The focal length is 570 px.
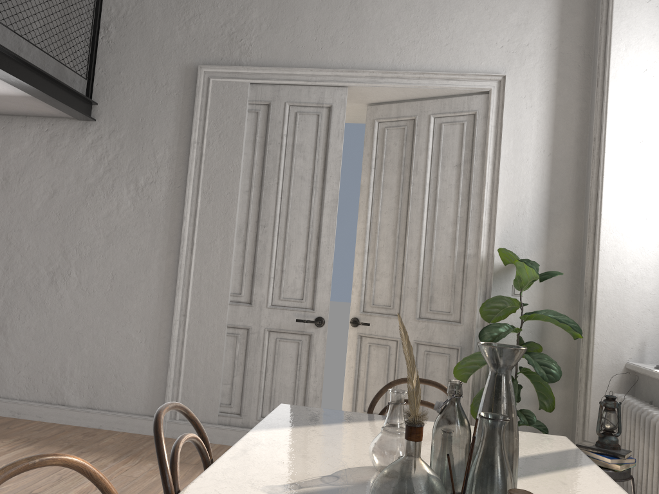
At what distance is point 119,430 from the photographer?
14.6ft

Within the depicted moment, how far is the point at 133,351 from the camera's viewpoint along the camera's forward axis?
4.50 m

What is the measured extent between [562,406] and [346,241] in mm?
42012

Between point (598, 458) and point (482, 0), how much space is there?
3.30 metres

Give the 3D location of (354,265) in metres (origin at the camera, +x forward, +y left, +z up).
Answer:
(4.72, -0.21, -0.12)

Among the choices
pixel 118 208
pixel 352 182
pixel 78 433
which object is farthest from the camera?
pixel 352 182

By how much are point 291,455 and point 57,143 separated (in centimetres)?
404

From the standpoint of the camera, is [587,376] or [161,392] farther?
[161,392]

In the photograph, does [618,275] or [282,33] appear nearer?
[618,275]

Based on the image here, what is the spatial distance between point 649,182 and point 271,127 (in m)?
2.70

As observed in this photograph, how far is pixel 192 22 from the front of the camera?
4.63 metres

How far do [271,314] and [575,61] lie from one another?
9.63ft

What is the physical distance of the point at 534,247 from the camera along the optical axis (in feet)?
13.6

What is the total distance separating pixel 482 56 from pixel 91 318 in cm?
366

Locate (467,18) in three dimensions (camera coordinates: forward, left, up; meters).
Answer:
(4.32, -1.05, 1.77)

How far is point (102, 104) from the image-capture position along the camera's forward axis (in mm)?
4686

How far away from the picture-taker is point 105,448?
4011 mm

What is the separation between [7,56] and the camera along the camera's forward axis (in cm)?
370

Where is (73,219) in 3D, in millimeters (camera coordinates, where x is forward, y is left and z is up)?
(4649, 2084, 268)

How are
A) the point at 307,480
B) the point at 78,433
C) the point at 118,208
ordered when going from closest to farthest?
the point at 307,480
the point at 78,433
the point at 118,208

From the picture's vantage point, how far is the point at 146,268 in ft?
14.9

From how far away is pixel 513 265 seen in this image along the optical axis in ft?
13.6

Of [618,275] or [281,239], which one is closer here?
[618,275]
